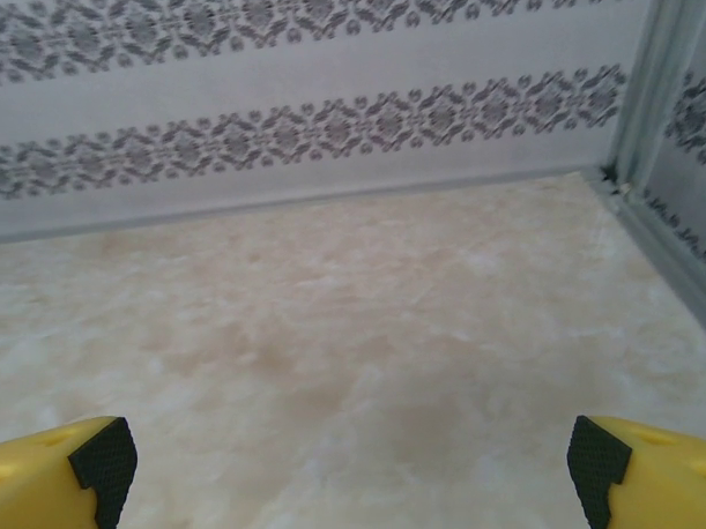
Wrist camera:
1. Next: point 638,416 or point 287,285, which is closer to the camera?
Out of point 638,416 and point 287,285, closest to the camera is point 638,416.
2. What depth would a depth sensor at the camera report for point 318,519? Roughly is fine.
The z-distance from the camera to point 318,519 is 276 millimetres.
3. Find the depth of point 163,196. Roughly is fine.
The camera is separated from point 163,196 by 569 millimetres.
